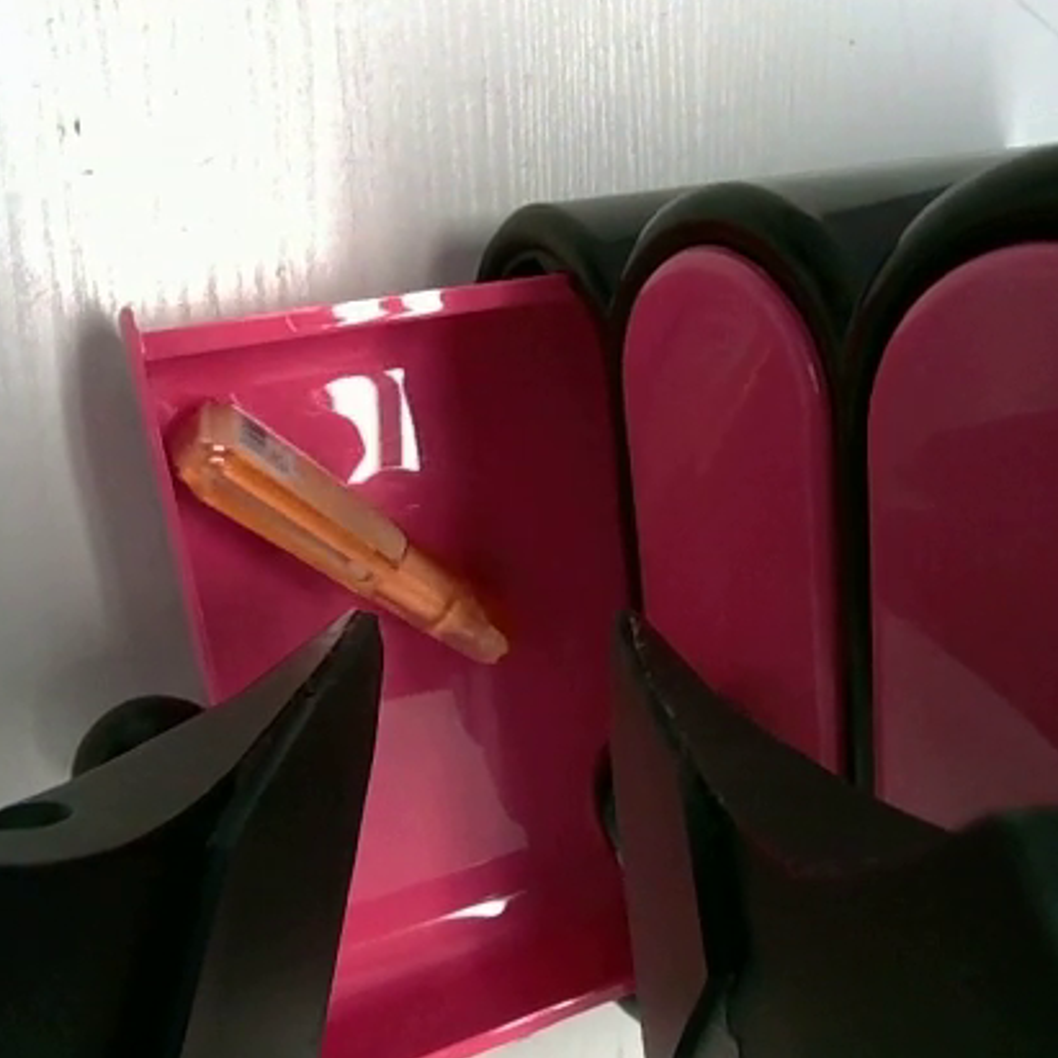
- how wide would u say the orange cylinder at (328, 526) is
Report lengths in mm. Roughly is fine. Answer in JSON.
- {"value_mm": 17}
